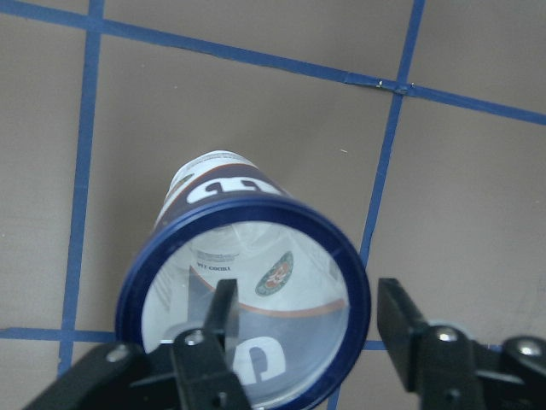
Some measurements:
Would you say point 176,31 is behind point 406,151, depth-wise, from the camera's view? (Y/N)
N
In this picture, how far from the camera is point 174,37? No need to be exact. Tell me briefly.
The image puts point 174,37 at a depth of 30 cm.
how far past point 76,170 is point 339,171, depth-wise
No need to be exact. Use a full sentence.
Point 339,171 sits deeper in the scene than point 76,170, by 5 cm.
Less than 14 cm between the lens and point 485,390? (Y/N)
Y
How far is point 176,31 to point 406,151? No need to be exact. Tell me briefly.
The straight-line distance between point 176,31 and point 406,151 is 22 cm.
How far is point 283,16 from where the picture was taken? No need to be exact. Tell me briefly.
Judging by eye, point 283,16 is 31 cm from the camera.
